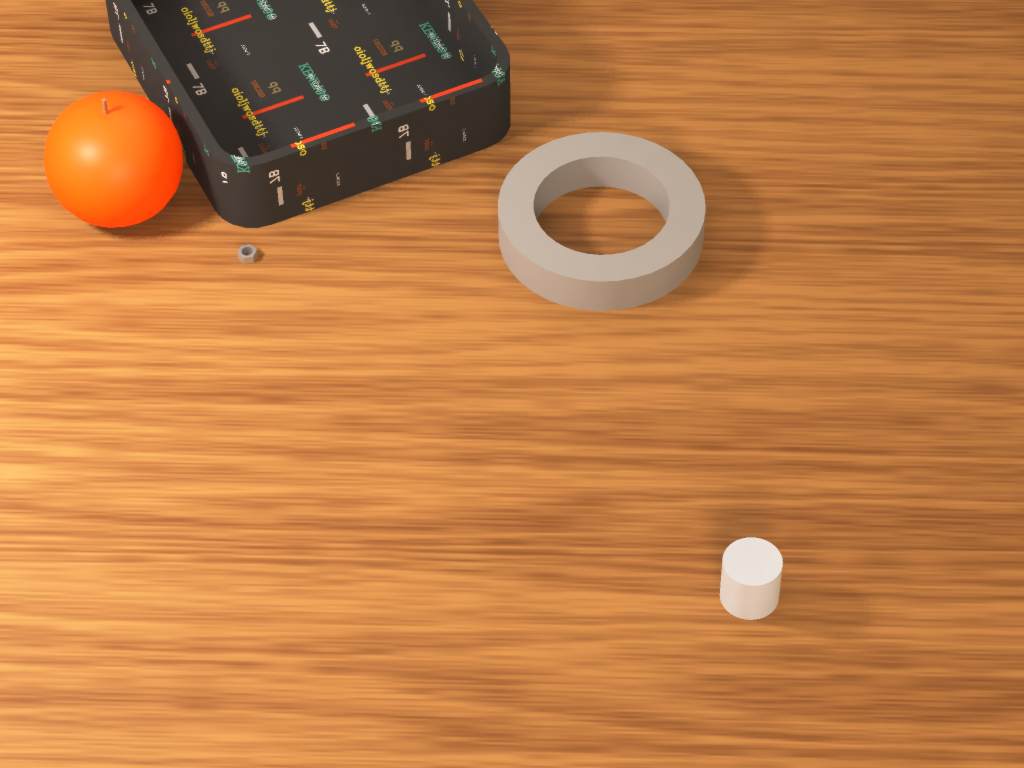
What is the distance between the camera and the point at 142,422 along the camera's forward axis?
4.815 feet

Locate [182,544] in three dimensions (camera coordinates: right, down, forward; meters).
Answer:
(-0.169, 0.082, 1.415)

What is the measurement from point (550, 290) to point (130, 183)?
238 millimetres

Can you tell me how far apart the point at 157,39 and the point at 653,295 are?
1.179ft

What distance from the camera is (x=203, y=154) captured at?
154.4cm

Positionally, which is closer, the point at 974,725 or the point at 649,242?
the point at 974,725

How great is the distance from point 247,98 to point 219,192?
0.098 m

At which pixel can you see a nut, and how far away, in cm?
[247,257], 153.8 cm

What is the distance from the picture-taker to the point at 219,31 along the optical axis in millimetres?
1661

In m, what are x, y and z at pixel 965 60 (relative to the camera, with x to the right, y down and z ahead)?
(0.270, -0.193, 1.643)

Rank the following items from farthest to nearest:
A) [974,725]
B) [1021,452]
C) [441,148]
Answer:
1. [441,148]
2. [1021,452]
3. [974,725]

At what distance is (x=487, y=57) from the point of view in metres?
1.598

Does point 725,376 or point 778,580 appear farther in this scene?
point 725,376

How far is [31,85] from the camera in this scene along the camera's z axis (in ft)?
5.370

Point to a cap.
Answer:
(751,578)

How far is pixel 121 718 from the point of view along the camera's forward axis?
1346 mm

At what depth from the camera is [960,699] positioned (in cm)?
134.9

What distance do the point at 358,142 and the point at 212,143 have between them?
3.21 inches

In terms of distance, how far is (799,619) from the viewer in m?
1.380
